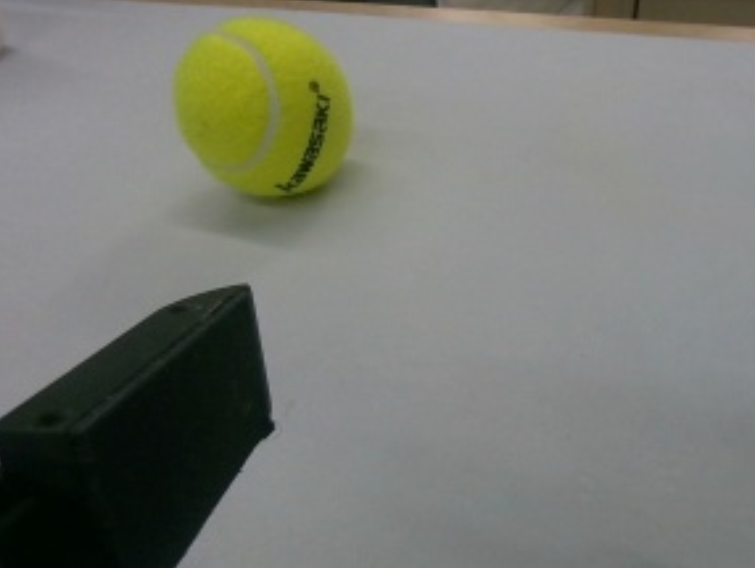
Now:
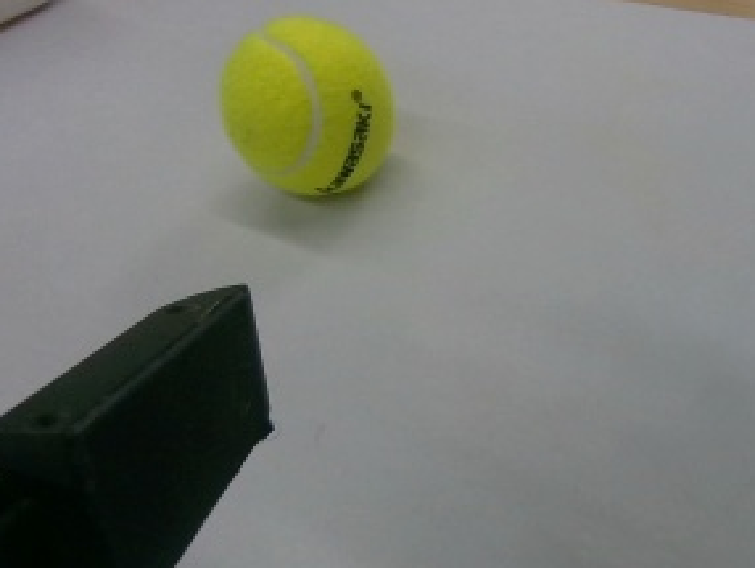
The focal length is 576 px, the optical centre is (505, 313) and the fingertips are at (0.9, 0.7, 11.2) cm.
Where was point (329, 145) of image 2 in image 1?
[288, 135]
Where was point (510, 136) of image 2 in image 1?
[468, 140]
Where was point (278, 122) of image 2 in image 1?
[235, 111]
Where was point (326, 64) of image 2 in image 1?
[282, 55]
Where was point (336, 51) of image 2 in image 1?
[292, 44]
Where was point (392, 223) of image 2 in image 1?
[355, 218]
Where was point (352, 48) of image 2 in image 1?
[307, 44]
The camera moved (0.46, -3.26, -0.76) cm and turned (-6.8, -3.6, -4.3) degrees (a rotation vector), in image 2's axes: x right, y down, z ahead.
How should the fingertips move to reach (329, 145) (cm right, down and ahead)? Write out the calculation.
In image 1: (288, 135)
Lens distortion: small
Without the rotation = (288, 135) rotated by (6.8, 3.6, 4.3) degrees = (336, 46)
Disparity in y = 46 - 145 = -99 px
Pixels from centre = 46 - 313 = -267 px
Depth = (focal length · move down - pixels from centre · move ahead) / disparity = (576 · (-3.26) - (-267) · (-0.76)) / (-99) = (-1877.76 - 202.92) / (-99) = -2080.68 / (-99) = 21.0 cm
Right of the camera = (x - centre x) · depth / focal length = (329 - 505) · 21.0 / 576 = -6.4 cm
Down from the camera = (y - centre y) · depth / focal length = (145 - 313) · 21.0 / 576 = -6.1 cm
Offset = (right, down, depth) - fingertips = (-6.4, -6.1, 21.0) - (0.9, 0.7, 11.2) = (-7.3, -6.8, 9.8) cm
Between the fingers? no
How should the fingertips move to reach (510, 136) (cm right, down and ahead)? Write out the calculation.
In image 1: (468, 140)
Lens distortion: small
Without the rotation = (468, 140) rotated by (6.8, 3.6, 4.3) degrees = (520, 62)
Disparity in y = 62 - 136 = -74 px
Pixels from centre = 62 - 313 = -251 px
Depth = (focal length · move down - pixels from centre · move ahead) / disparity = (576 · (-3.26) - (-251) · (-0.76)) / (-74) = (-1877.76 - 190.76) / (-74) = -2068.52 / (-74) = 28.0 cm
Right of the camera = (x - centre x) · depth / focal length = (510 - 505) · 28.0 / 576 = 0.2 cm
Down from the camera = (y - centre y) · depth / focal length = (136 - 313) · 28.0 / 576 = -8.6 cm
Offset = (right, down, depth) - fingertips = (0.2, -8.6, 28.0) - (0.9, 0.7, 11.2) = (-0.7, -9.3, 16.8) cm
Between the fingers? no
